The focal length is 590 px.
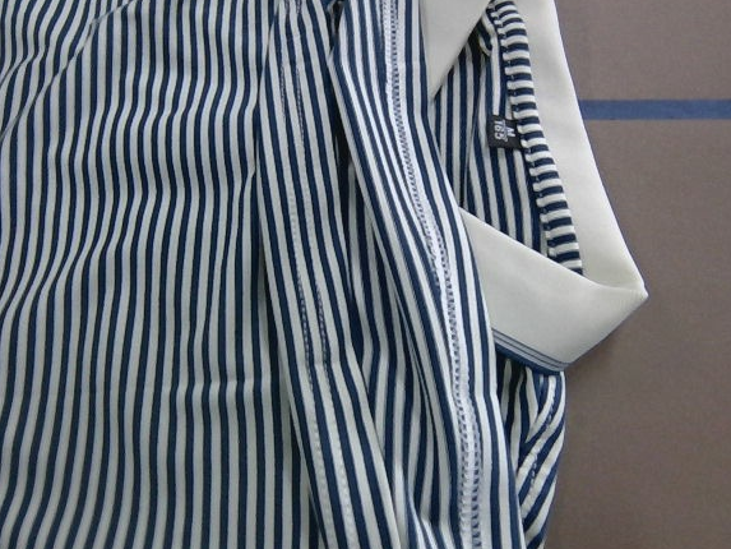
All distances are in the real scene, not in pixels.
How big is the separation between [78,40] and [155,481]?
20.4 cm

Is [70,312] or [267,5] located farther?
[267,5]

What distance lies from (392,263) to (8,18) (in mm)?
228

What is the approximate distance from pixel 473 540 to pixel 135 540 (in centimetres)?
11.1

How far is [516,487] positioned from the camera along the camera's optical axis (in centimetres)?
18.9

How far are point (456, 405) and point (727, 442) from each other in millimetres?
99

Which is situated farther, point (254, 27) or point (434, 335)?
point (254, 27)

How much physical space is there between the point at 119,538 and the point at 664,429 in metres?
0.190

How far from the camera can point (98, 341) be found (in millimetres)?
219

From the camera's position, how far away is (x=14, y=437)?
0.209 m

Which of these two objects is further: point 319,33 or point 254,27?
point 254,27

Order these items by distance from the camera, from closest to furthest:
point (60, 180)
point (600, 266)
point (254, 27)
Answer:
point (600, 266), point (60, 180), point (254, 27)

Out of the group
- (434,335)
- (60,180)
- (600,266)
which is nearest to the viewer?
(434,335)

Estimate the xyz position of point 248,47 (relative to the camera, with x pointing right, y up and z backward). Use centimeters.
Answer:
(-5.4, 10.4, -27.0)

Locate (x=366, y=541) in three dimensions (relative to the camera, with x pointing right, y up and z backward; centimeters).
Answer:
(0.0, -8.1, -17.8)

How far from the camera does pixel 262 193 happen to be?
0.227 m

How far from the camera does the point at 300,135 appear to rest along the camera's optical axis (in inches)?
9.22

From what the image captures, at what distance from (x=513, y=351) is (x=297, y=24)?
6.54 inches

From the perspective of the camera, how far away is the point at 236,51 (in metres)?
0.269

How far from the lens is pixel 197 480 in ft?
0.660

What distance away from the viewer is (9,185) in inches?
9.61

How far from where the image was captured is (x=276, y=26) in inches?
10.33

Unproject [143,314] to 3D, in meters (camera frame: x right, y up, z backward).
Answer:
(-0.085, -0.015, -0.224)
